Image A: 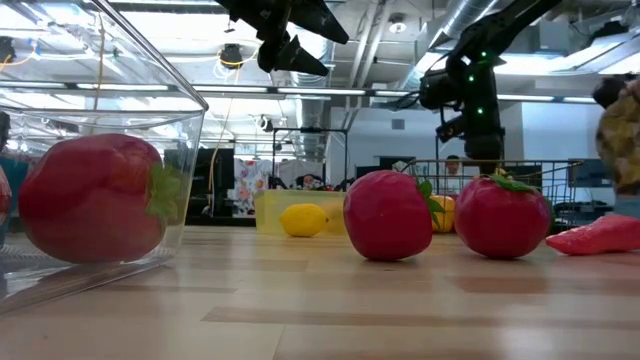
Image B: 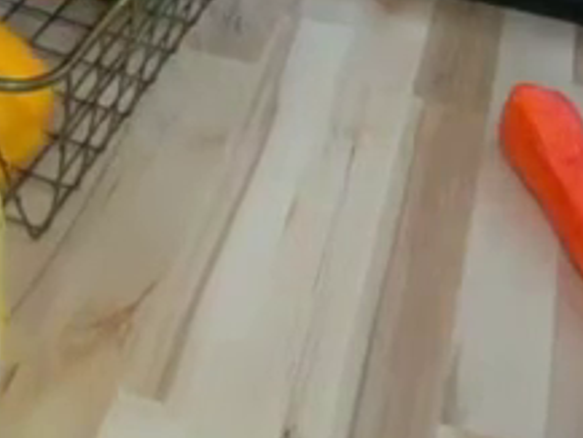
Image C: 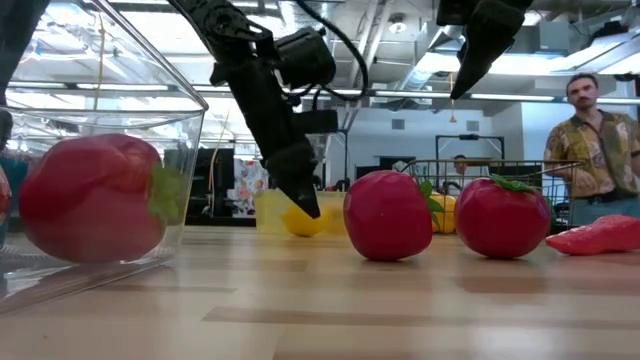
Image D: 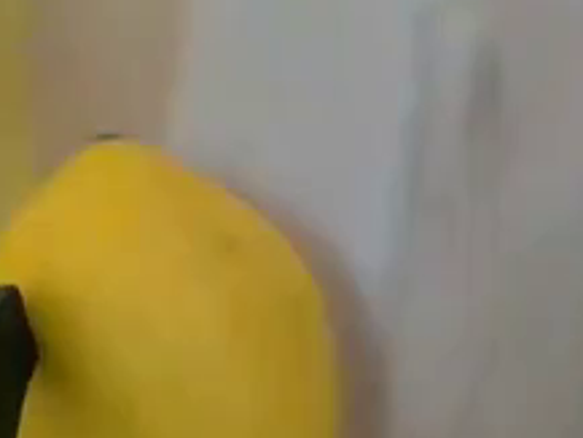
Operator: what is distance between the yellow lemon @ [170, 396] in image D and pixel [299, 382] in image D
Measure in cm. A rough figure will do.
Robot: 2 cm
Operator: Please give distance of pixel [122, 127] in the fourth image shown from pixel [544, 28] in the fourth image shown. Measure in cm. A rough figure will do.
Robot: 8 cm
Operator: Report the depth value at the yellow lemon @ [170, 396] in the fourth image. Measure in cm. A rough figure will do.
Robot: 11 cm
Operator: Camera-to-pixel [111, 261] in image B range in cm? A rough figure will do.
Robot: 40 cm
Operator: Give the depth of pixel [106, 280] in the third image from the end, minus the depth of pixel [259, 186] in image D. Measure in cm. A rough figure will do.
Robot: 25 cm
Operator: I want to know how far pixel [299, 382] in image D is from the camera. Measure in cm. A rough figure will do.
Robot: 12 cm
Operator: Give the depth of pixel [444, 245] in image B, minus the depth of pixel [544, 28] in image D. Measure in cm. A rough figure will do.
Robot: 29 cm
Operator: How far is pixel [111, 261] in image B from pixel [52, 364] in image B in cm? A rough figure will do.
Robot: 6 cm
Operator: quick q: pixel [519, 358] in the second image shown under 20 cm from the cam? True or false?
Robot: false
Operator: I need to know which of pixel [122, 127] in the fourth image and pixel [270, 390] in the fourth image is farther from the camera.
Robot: pixel [122, 127] in the fourth image
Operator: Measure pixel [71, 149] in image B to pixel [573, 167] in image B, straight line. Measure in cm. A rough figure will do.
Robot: 25 cm
